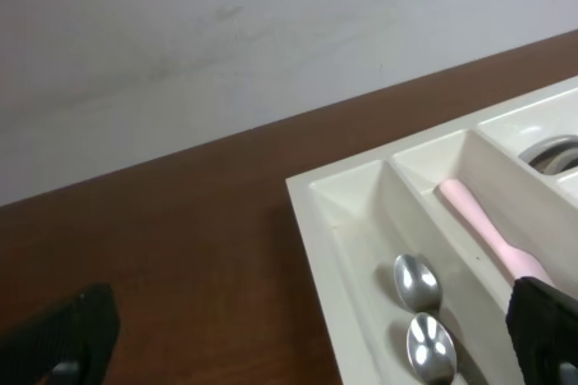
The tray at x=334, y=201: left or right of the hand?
Right
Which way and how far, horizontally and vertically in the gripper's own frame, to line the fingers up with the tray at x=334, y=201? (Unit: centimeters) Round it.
2 centimeters to the right, then 13 centimeters down
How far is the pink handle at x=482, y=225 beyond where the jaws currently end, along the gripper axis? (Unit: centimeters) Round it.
About 20 centimeters
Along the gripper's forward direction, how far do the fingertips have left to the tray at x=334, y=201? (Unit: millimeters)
About 244 millimeters
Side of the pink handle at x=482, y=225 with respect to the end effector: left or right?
Right
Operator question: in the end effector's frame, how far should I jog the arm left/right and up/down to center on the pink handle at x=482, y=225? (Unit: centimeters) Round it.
13 centimeters to the right, then 12 centimeters down
